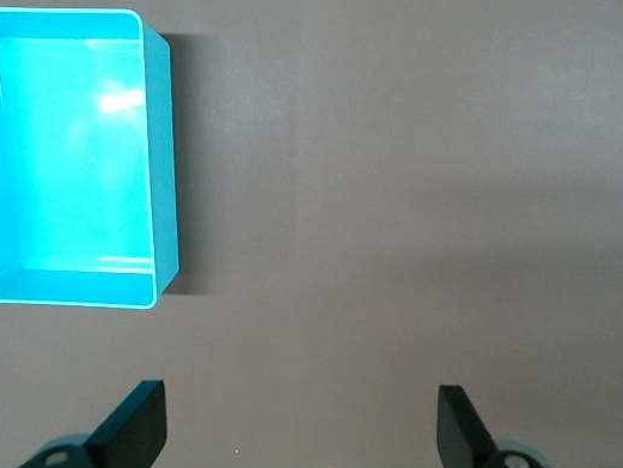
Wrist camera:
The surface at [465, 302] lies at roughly 61.5 centimeters from the camera.
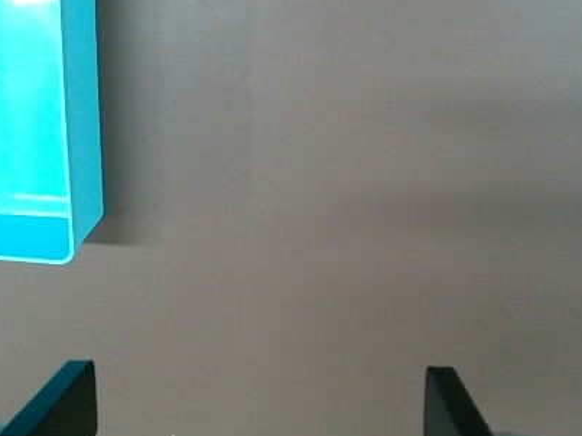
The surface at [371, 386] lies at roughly 65.6 centimeters from the camera.
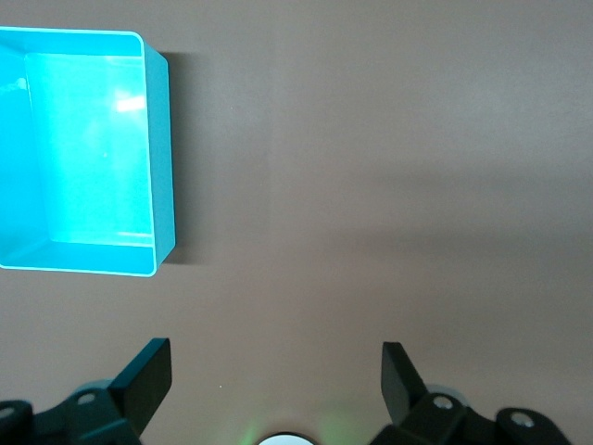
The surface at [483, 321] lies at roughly 62.0 centimeters from the camera.
